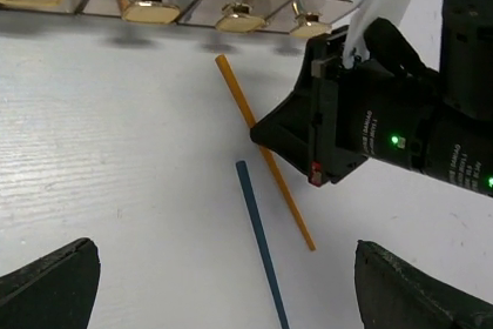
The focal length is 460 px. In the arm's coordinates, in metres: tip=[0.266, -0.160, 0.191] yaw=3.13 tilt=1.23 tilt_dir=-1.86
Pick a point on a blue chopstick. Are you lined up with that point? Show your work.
Blue chopstick: pixel (243, 173)
Going straight down, the gripper lands at: (60, 280)
Gap right in the picture ≈ 0.135 m
Gap up in the picture ≈ 0.094 m
Picture right, in the arm's axes = (cos(yaw), sin(yaw)) = (cos(3.13), sin(3.13)) = (-1.000, 0.012)
Picture up, in the arm's axes = (-sin(yaw), cos(yaw)) = (-0.012, -1.000)
Move = gap right × picture right + gap up × picture up = 0.135 × (-1.000, 0.012) + 0.094 × (-0.012, -1.000) = (-0.136, -0.092) m
Target = tip + move = (0.266, -0.160) + (-0.136, -0.092) = (0.130, -0.252) m
Distance to move = √((-0.136)² + (-0.092)²) = 0.164 m
Lined up (within 0.02 m)? 0.164 ≥ 0.02, so no
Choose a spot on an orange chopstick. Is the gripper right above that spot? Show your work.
Orange chopstick: pixel (222, 64)
Going straight down, the gripper lands at: (60, 280)
Gap right in the picture ≈ 0.111 m
Gap up in the picture ≈ 0.185 m
Picture right, in the arm's axes = (cos(yaw), sin(yaw)) = (cos(3.13), sin(3.13)) = (-1.000, 0.012)
Picture up, in the arm's axes = (-sin(yaw), cos(yaw)) = (-0.012, -1.000)
Move = gap right × picture right + gap up × picture up = 0.111 × (-1.000, 0.012) + 0.185 × (-0.012, -1.000) = (-0.113, -0.184) m
Target = tip + move = (0.266, -0.160) + (-0.113, -0.184) = (0.153, -0.344) m
Distance to move = √((-0.113)² + (-0.184)²) = 0.216 m
Lined up (within 0.02 m)? 0.216 ≥ 0.02, so no
